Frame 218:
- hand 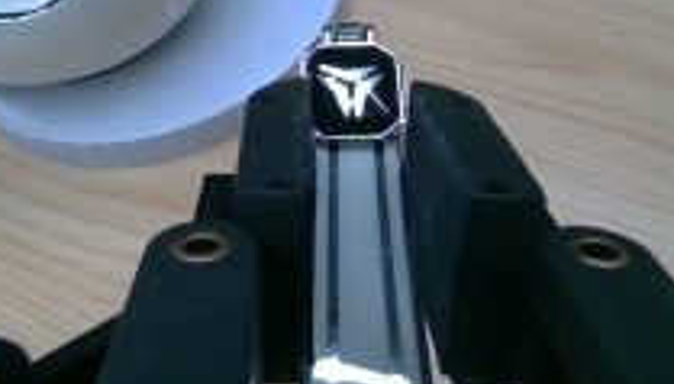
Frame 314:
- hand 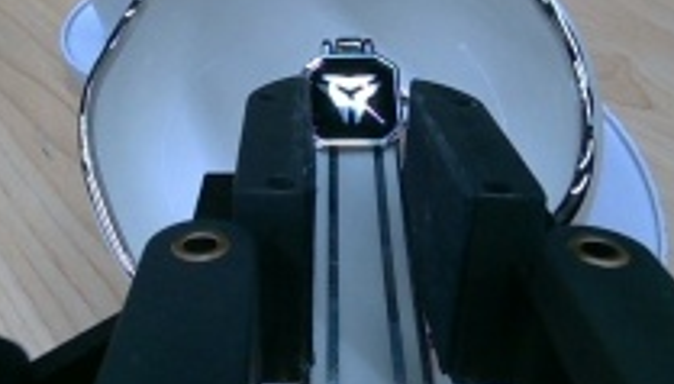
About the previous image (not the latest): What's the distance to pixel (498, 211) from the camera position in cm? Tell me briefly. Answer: It's 7.6 cm away.
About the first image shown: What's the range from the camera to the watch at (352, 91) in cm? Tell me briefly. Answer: It's about 12.3 cm away.
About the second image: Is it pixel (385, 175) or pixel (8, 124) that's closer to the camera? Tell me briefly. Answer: Looks like pixel (385, 175).
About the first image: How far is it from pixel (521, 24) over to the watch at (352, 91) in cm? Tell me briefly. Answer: About 17.0 cm apart.
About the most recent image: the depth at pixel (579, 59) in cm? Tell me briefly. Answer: Pixel (579, 59) sits about 16.2 cm away.
